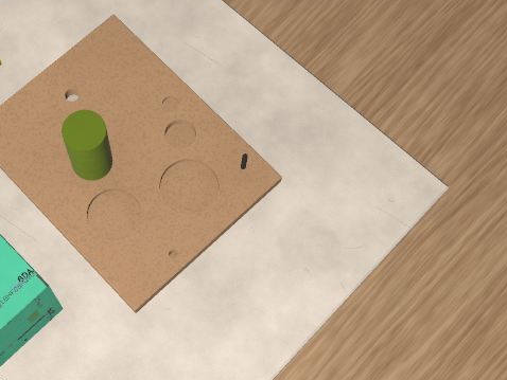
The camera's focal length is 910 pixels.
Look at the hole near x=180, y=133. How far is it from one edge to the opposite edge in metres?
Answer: 0.027
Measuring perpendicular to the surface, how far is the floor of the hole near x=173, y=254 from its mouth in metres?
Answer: 0.010
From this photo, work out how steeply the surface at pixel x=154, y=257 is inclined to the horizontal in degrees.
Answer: 0
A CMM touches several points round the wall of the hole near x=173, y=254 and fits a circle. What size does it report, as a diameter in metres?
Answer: 0.008
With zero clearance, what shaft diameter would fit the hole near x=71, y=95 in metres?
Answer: 0.012
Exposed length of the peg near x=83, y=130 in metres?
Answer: 0.070
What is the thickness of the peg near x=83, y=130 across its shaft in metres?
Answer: 0.036
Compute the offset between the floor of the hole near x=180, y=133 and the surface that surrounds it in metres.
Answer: 0.009
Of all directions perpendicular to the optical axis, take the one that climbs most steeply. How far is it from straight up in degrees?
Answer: 70
